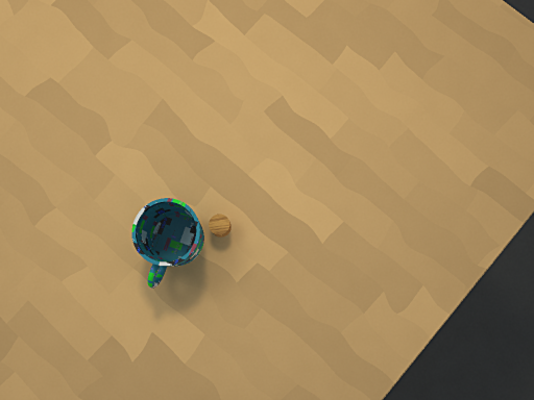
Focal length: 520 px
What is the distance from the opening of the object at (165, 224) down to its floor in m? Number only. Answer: 0.082
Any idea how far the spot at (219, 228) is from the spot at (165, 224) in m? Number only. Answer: 0.088
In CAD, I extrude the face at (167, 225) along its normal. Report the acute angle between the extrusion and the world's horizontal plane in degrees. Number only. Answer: 89
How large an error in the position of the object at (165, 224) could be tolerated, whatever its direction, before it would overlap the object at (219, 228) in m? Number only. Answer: 0.010
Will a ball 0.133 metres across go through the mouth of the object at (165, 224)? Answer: no
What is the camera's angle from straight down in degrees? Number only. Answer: 10
